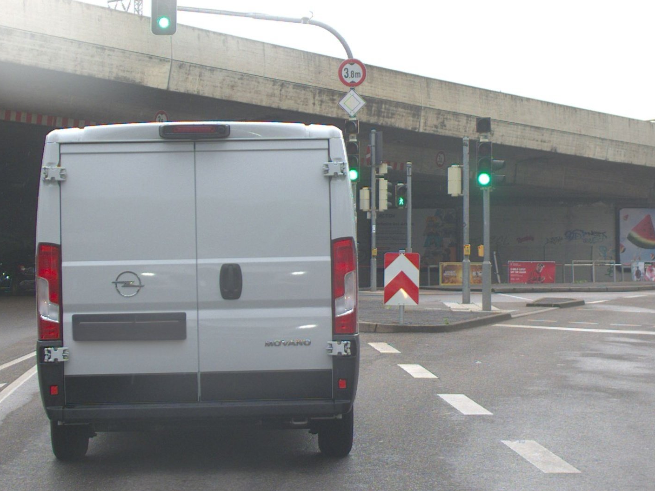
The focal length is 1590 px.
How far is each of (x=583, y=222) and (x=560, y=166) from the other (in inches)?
302

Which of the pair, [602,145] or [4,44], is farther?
[602,145]

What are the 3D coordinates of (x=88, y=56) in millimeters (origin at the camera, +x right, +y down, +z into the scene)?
(-5704, -4490, 37961)

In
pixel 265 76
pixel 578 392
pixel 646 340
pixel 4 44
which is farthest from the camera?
pixel 265 76

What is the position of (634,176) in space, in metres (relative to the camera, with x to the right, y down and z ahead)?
(12.65, -2.81, 65.87)

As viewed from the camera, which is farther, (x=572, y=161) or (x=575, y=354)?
(x=572, y=161)

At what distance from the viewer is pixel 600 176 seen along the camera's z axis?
63.5 metres

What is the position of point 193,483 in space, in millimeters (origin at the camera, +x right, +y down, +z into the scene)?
(-817, 1436, 9680)

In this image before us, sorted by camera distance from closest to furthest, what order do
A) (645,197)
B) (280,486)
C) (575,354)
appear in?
1. (280,486)
2. (575,354)
3. (645,197)

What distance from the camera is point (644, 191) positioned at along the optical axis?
66808 mm

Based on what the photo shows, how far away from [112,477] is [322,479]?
1.29 m

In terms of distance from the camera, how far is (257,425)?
381 inches

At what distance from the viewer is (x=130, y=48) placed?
39.0m

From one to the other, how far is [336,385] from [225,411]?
0.69m

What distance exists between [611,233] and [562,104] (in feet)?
44.3

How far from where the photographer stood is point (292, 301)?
9.67 metres

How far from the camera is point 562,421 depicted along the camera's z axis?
12742 mm

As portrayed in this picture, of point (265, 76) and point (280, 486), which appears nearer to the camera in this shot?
point (280, 486)

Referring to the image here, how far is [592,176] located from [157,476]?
179ft

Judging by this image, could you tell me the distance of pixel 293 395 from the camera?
9699 mm

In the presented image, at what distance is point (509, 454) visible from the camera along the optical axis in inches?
428

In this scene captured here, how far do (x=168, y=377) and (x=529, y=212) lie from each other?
5944 centimetres

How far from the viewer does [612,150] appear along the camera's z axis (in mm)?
59001
